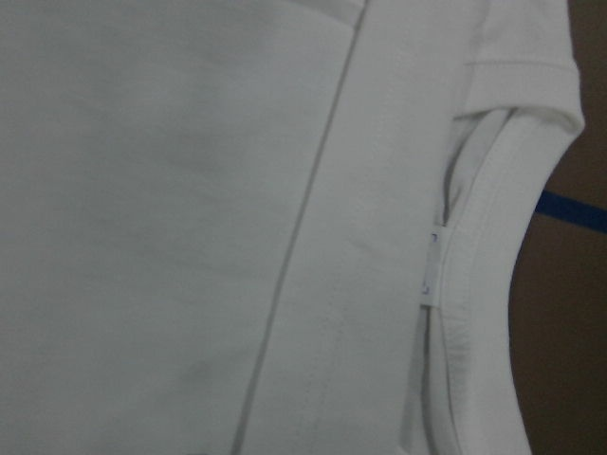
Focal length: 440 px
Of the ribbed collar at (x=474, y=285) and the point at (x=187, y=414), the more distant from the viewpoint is the ribbed collar at (x=474, y=285).
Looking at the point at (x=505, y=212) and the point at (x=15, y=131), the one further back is the point at (x=505, y=212).
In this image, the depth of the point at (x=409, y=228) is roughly 15.8 cm.
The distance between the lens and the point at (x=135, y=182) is 14.2 cm.
